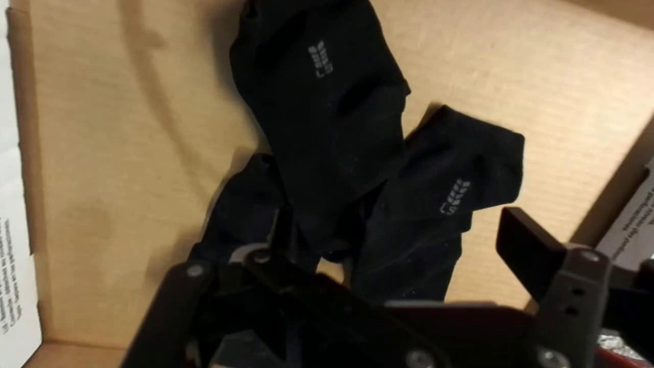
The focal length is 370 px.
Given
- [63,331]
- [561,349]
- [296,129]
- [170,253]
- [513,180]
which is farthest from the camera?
[63,331]

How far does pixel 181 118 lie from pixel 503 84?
0.621ft

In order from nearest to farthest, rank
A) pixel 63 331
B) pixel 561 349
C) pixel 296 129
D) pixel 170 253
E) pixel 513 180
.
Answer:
pixel 561 349 → pixel 296 129 → pixel 513 180 → pixel 170 253 → pixel 63 331

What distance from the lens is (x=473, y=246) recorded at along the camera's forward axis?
27.6 centimetres

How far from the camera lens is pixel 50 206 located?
23.4 cm

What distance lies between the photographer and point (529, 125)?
0.771 ft

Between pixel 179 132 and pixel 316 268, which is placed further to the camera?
pixel 316 268

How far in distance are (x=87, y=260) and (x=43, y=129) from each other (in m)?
0.092

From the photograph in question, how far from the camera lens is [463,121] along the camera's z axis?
223mm

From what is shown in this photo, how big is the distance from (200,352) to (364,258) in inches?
6.98

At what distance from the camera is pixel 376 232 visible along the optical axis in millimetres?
245

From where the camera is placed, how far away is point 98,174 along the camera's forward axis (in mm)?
227

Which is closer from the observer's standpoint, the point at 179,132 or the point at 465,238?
the point at 179,132

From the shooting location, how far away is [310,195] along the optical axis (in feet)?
0.769

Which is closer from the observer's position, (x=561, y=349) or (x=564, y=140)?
(x=561, y=349)

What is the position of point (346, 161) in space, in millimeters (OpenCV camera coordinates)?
(10, -14, 224)

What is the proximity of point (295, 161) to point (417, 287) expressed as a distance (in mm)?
135

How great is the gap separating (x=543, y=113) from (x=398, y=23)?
109mm

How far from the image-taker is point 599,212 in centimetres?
27.0

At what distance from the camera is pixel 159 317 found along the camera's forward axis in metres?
0.089

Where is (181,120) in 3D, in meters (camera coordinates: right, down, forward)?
(-0.086, -0.037, 0.217)

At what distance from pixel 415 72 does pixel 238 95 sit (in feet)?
0.334

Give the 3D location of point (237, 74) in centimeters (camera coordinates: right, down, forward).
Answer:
(-5.0, -6.0, 20.2)
